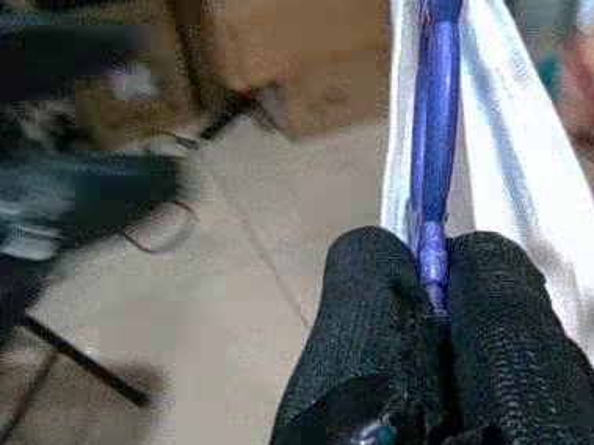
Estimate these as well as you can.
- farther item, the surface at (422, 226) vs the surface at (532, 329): the surface at (422, 226)
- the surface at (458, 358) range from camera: 7 centimeters
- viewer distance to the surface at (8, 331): 86 centimeters
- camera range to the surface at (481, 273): 8 centimeters
